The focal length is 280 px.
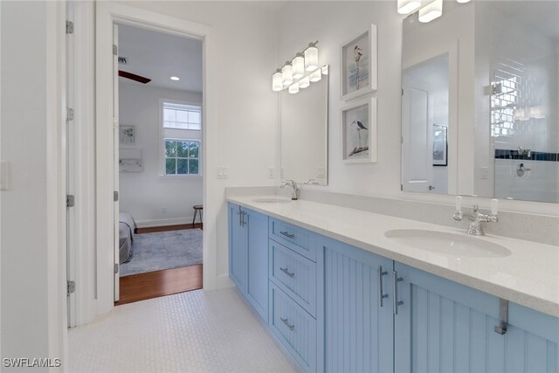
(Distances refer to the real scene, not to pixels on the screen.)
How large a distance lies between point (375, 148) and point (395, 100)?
294mm

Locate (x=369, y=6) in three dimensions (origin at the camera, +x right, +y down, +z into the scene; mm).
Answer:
(570, -1134, 1757)

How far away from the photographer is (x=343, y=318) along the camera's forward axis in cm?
116

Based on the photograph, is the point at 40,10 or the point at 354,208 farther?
the point at 354,208

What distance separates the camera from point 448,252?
3.71ft

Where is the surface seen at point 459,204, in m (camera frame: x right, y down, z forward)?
(0.74, 0.07, 1.14)

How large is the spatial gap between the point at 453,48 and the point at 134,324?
8.43ft

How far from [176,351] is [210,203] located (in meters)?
1.20

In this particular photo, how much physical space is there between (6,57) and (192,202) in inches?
192

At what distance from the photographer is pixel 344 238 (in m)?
1.09

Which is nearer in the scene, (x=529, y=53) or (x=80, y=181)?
(x=529, y=53)

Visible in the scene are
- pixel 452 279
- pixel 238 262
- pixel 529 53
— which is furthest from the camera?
pixel 238 262

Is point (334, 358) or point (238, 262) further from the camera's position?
point (238, 262)

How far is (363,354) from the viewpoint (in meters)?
1.06

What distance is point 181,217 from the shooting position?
5.68 m

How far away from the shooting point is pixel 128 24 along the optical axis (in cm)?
226

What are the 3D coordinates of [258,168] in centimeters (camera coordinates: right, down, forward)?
(-21, -18, 279)

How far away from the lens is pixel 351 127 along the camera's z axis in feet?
6.34

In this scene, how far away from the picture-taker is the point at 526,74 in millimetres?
1051

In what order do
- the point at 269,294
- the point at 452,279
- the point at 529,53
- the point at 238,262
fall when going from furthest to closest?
the point at 238,262
the point at 269,294
the point at 529,53
the point at 452,279

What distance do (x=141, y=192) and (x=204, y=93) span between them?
3530 millimetres

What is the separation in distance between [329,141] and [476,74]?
3.60ft

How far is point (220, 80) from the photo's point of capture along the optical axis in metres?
2.57
